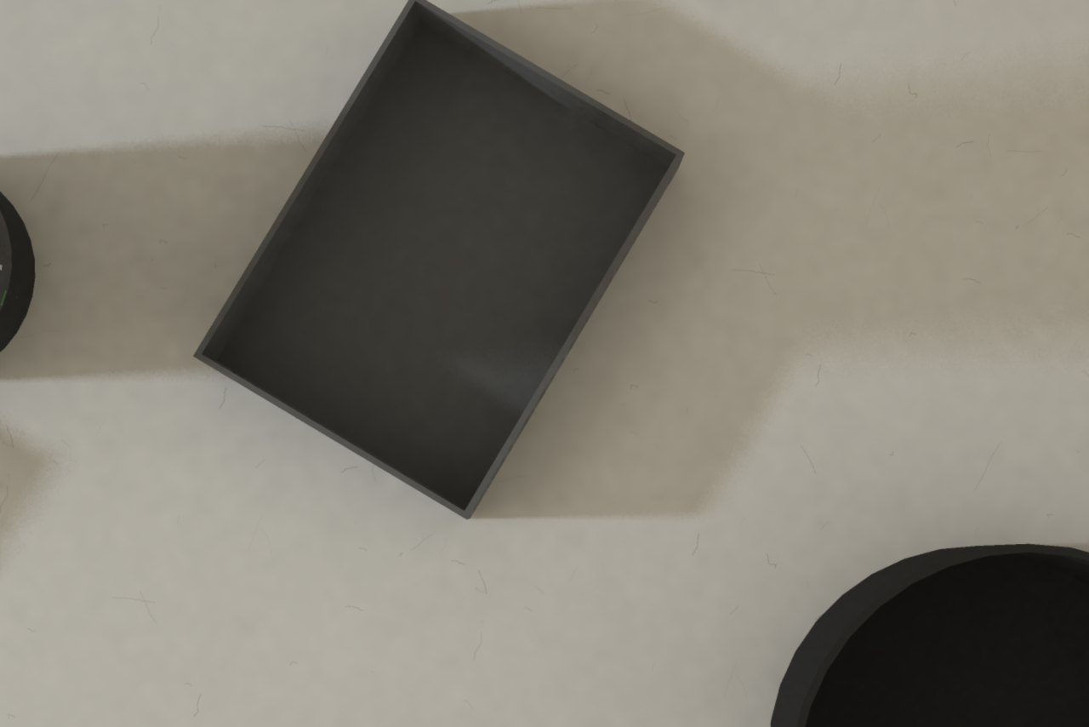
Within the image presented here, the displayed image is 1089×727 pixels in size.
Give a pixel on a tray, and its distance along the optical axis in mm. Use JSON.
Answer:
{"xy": [440, 256], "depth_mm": 887}

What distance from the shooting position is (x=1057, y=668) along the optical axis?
87.7 cm

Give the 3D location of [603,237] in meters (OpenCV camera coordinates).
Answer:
(0.023, -0.050, 0.888)

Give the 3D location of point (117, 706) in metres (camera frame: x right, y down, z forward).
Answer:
(-0.167, 0.134, 0.879)

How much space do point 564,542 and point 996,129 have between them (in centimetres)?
23.7

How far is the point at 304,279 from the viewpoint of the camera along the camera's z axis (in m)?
0.887

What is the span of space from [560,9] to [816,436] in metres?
0.198

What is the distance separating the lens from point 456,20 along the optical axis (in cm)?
85.4

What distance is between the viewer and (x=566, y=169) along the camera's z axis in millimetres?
890

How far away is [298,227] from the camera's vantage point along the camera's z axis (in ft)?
2.913

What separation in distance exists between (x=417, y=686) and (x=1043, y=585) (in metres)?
0.248

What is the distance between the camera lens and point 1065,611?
0.878 metres

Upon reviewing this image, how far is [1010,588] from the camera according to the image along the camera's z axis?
0.879m

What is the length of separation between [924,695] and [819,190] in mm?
202

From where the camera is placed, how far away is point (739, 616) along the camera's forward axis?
2.894ft
